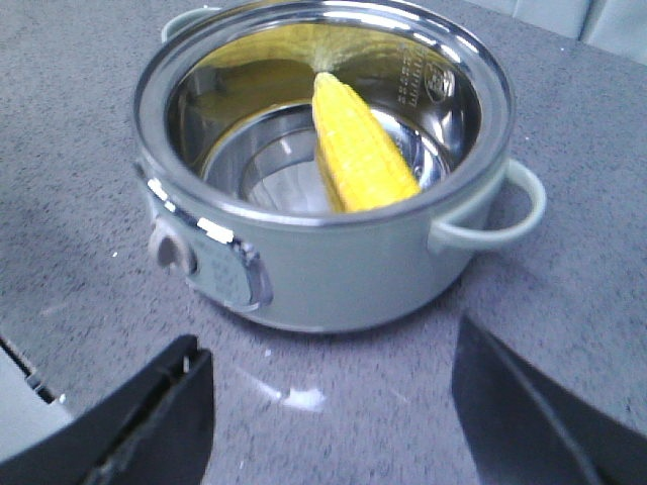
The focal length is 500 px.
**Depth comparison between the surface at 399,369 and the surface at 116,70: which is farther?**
The surface at 116,70

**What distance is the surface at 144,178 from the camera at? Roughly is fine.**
30cm

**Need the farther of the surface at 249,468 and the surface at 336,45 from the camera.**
The surface at 336,45

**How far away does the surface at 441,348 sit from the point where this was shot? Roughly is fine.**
35cm

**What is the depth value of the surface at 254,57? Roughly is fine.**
38cm

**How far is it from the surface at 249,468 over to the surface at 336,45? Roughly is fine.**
31cm

